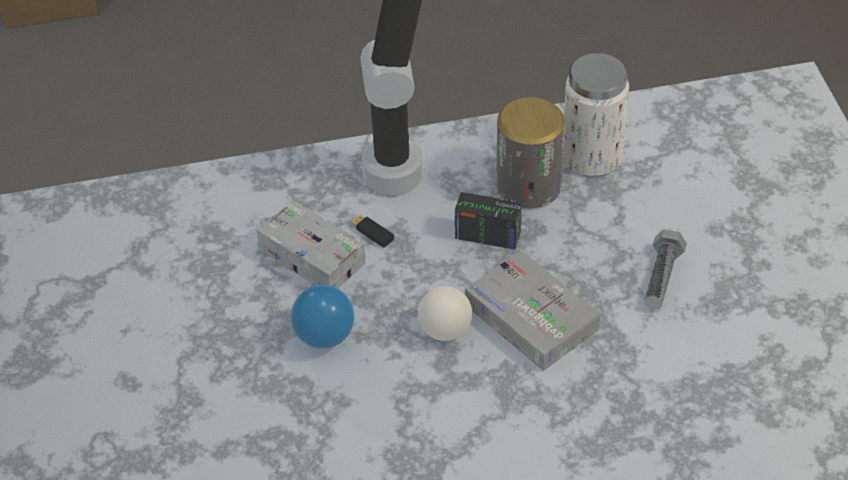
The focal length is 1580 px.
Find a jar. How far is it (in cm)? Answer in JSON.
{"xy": [595, 114], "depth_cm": 174.4}
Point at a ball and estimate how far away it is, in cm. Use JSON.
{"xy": [322, 316], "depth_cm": 161.8}
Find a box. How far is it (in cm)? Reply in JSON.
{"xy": [488, 220], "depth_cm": 172.6}
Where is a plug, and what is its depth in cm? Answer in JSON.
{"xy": [373, 231], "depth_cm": 176.1}
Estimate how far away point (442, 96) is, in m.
3.15
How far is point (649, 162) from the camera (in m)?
1.84
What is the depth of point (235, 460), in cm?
157.3
